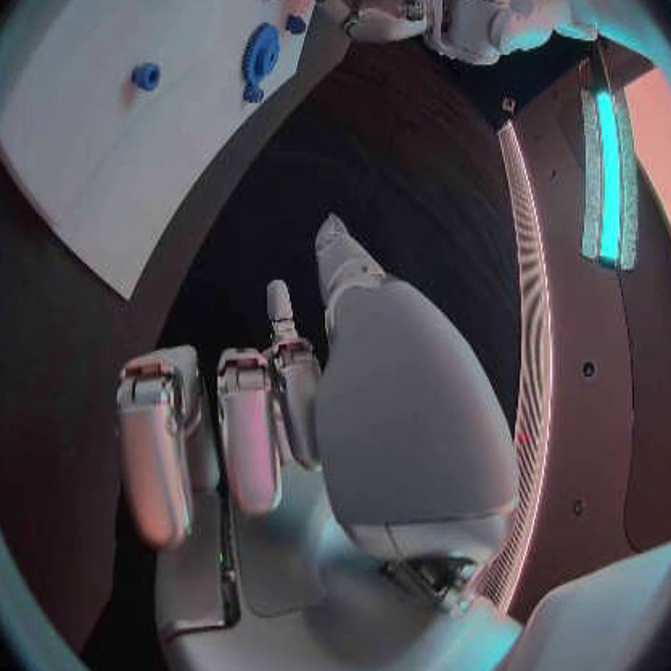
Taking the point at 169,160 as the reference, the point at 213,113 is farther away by 0.022 metres.
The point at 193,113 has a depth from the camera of 0.136 metres.
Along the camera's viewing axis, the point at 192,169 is 0.185 metres out.
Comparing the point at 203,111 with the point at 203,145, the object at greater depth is the point at 203,145.
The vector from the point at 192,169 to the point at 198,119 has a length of 0.049 metres.
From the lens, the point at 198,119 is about 0.148 metres away.
